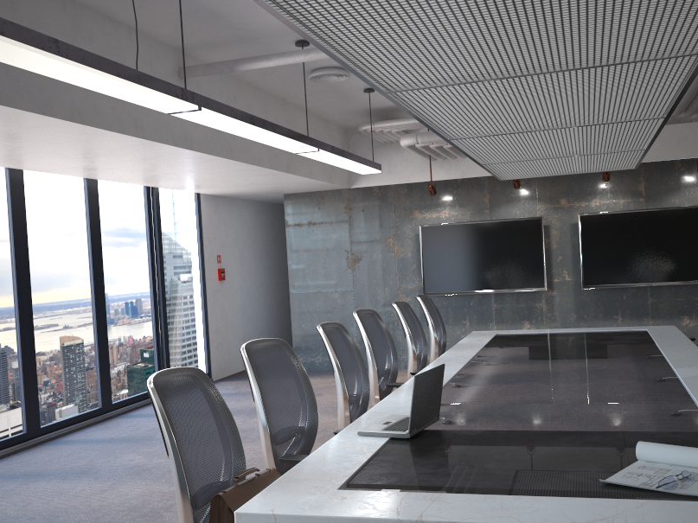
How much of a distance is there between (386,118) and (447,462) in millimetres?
7533

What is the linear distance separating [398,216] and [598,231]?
8.62ft

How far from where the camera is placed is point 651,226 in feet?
30.9

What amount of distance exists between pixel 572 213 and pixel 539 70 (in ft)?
22.6

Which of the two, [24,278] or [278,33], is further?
[24,278]

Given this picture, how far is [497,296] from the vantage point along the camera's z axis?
10.1m

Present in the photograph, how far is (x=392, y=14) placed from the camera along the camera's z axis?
2.41 m

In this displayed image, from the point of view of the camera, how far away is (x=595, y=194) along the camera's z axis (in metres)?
9.72

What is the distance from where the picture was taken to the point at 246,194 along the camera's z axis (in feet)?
35.4

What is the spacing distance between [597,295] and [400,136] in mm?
3243

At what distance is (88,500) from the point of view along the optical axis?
528 centimetres

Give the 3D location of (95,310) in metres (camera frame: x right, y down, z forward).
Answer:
(-2.71, 0.53, 8.21)

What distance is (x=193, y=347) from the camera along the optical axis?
1006cm

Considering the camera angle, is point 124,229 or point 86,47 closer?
point 86,47

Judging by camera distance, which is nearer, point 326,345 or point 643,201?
point 326,345

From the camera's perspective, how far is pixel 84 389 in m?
7.97

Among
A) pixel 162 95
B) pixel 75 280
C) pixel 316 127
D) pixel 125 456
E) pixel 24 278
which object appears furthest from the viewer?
pixel 316 127

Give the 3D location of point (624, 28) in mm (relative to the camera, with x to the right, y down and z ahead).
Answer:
(970, -824, 2712)

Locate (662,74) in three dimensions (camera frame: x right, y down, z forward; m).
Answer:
(1.44, -0.85, 3.51)

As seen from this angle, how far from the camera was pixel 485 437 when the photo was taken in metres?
3.32

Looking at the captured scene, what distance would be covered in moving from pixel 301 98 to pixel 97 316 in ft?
10.6

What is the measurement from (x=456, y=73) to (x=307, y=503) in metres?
1.84

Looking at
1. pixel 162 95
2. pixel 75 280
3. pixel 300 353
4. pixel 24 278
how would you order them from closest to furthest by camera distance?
pixel 162 95 → pixel 24 278 → pixel 75 280 → pixel 300 353
